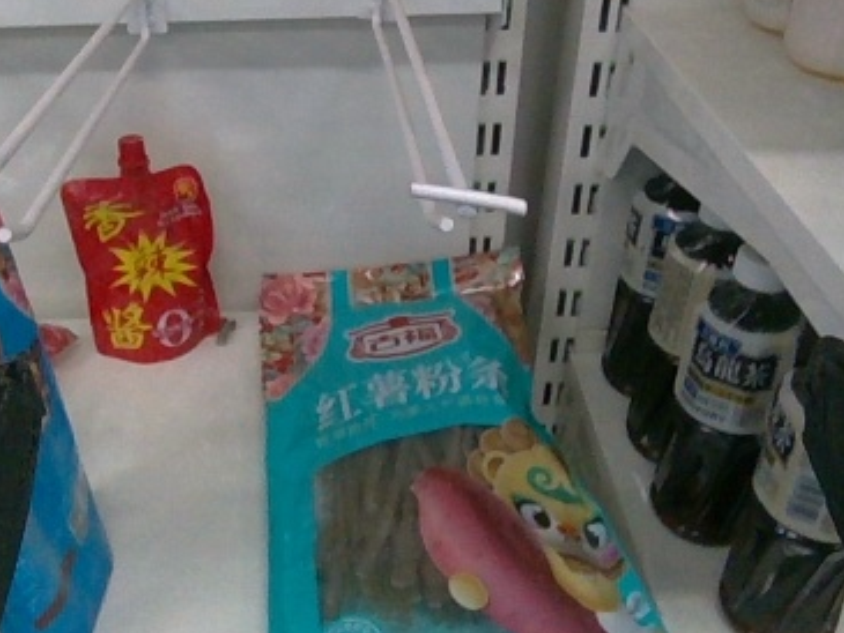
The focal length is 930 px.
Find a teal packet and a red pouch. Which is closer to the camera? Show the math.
Teal packet: pixel (454, 583), depth ~ 45.7 cm
Red pouch: pixel (139, 225), depth ~ 63.0 cm
Comparison: 45.7 < 63.0
Answer: teal packet
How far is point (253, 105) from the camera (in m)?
0.643
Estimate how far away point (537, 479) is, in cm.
52.2
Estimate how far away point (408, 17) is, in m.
0.617
